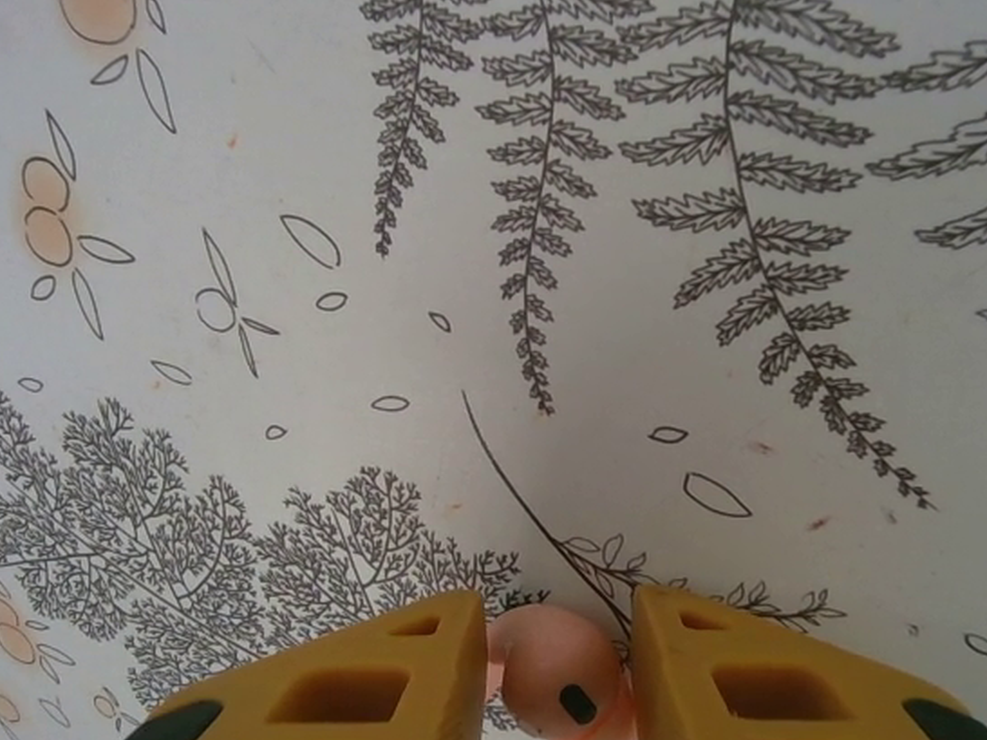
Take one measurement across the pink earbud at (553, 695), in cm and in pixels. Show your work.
Real span ≈ 1.6 cm
Edge pixels: (524, 730), (607, 633)
Apparent span = √((607 - 524)² + (730 - 633)²) = 128 px
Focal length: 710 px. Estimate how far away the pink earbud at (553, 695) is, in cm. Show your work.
Depth = focal length · real span / apparent span = 710 · 1.6 / 128 = 8.9 cm
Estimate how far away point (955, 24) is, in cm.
6.2
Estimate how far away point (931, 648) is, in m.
0.082
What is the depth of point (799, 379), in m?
0.077
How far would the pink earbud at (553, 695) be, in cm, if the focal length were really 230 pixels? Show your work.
Depth = focal length · real span / apparent span = 230 · 1.6 / 128 = 2.9 cm
